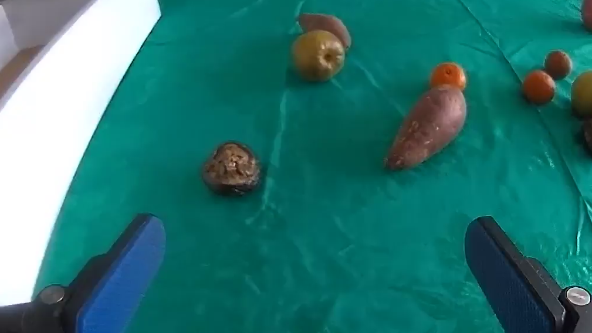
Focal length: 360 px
In image pixel coordinates, with x growing rightward, does the brown sweet potato located at (436, 118) have a smaller x value than the dark round fruit located at (230, 171)?

no

In standard pixel coordinates, does the brown sweet potato located at (436, 118) have a smaller x-coordinate than the dark round fruit located at (230, 171)?

no

